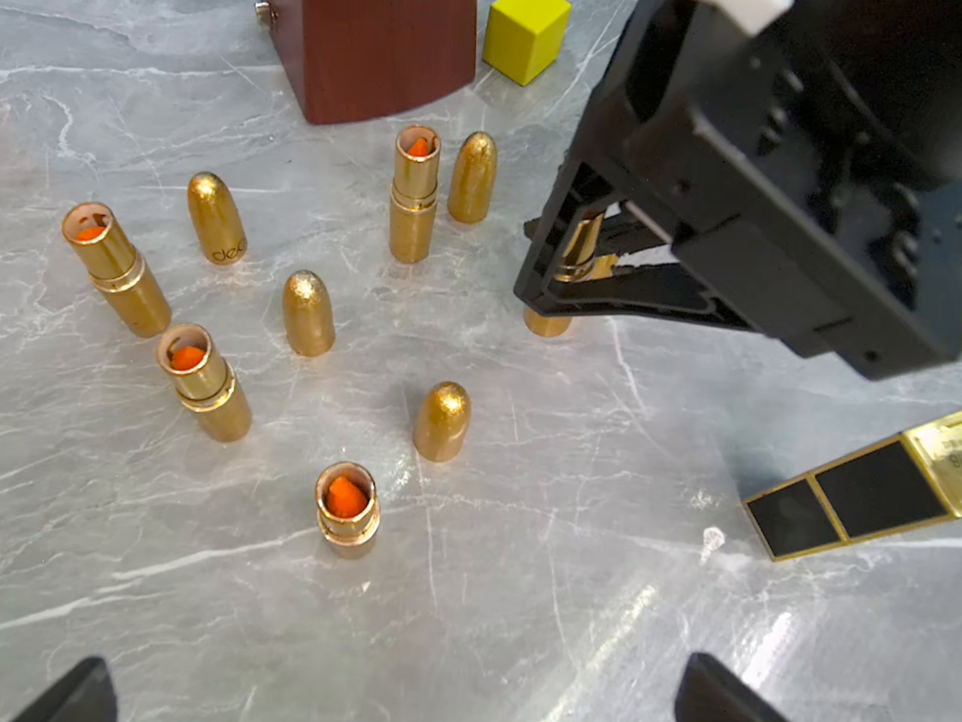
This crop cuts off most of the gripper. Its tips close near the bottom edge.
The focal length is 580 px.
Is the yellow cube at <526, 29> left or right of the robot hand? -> right
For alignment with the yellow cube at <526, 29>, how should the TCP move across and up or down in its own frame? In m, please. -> right by 0.06 m and up by 0.10 m
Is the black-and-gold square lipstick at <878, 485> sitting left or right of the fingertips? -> right
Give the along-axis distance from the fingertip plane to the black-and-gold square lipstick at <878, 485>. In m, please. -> roughly 0.07 m
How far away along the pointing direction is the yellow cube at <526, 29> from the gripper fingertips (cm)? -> roughly 25 cm
